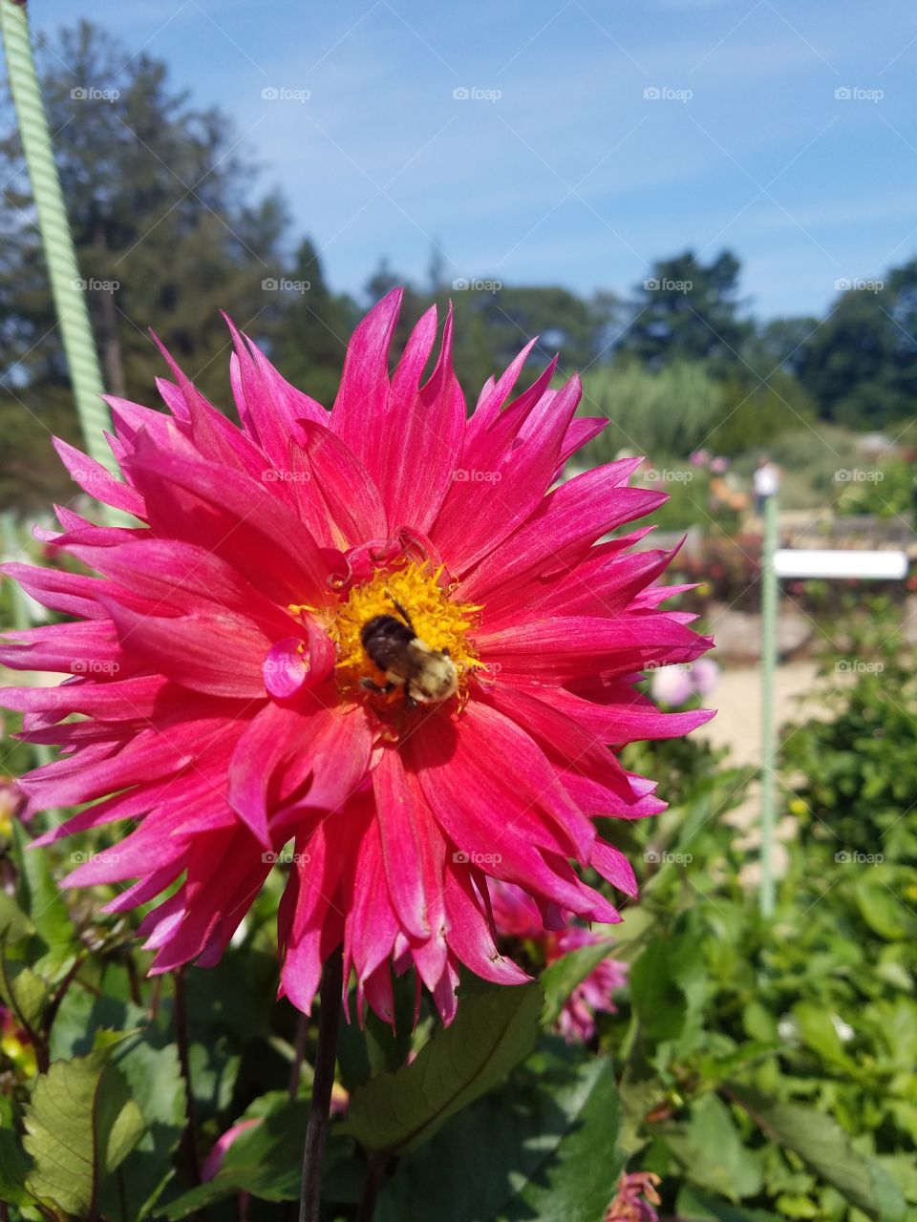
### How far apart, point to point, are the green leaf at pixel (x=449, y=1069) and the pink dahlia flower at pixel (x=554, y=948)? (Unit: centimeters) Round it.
10 centimetres

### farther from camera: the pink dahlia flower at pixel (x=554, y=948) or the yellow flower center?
the pink dahlia flower

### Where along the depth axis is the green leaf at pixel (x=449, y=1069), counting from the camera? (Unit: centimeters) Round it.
21 centimetres

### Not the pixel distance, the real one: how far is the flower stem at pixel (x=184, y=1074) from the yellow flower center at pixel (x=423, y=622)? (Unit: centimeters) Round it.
11 centimetres

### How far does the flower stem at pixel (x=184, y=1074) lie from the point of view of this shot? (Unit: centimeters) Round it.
25 centimetres

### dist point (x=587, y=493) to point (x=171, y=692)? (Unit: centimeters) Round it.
9 centimetres

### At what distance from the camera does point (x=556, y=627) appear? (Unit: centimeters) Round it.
22 centimetres

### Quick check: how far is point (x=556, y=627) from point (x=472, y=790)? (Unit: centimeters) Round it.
4 centimetres

